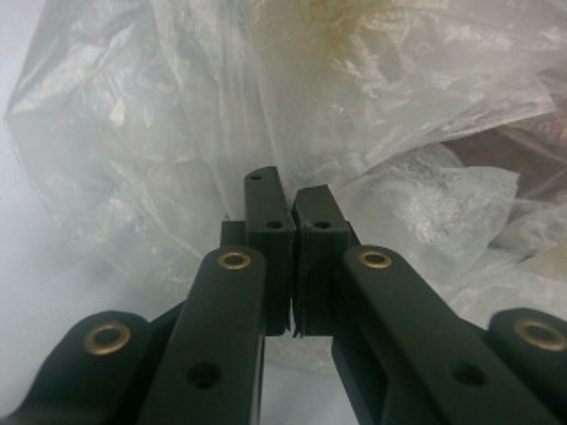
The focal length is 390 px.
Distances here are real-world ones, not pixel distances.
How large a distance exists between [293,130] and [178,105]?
1.53 inches

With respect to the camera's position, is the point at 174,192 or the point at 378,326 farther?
the point at 174,192

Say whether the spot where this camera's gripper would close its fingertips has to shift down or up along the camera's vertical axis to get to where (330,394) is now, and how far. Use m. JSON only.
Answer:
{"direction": "down", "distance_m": 0.045}

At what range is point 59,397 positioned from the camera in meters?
0.047

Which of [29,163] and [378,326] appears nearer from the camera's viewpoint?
[378,326]

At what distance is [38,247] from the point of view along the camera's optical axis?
10.7 cm

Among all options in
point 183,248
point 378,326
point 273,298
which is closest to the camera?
point 378,326

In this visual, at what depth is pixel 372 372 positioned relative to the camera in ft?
0.224

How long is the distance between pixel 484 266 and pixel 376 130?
53mm

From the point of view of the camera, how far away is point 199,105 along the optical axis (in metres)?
0.124

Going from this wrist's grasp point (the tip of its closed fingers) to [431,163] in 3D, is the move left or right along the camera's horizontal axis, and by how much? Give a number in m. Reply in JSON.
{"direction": "right", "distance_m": 0.045}

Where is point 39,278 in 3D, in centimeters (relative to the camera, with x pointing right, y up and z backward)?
(-6.9, -1.9, -10.3)

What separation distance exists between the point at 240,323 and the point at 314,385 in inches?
2.06

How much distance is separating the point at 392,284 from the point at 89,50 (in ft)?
0.393

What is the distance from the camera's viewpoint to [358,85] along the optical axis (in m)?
0.123

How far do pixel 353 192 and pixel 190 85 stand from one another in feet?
0.207

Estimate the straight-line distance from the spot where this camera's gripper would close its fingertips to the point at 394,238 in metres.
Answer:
0.030

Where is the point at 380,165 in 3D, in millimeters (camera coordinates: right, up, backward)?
(29, 14, -120)

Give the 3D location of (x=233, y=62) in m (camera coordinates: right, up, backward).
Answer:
(-0.017, 0.049, -0.125)

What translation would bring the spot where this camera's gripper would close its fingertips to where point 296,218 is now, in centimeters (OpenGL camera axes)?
(0.2, 0.1, 1.8)

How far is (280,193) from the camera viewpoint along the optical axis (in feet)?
0.324

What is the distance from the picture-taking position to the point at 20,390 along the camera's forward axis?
8.9 cm

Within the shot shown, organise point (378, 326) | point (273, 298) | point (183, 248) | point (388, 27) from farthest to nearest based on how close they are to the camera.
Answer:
1. point (388, 27)
2. point (183, 248)
3. point (273, 298)
4. point (378, 326)

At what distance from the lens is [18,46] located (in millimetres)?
144

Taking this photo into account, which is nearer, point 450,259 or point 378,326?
point 378,326

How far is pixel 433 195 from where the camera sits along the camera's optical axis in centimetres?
11.9

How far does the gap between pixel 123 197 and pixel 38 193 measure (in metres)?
0.025
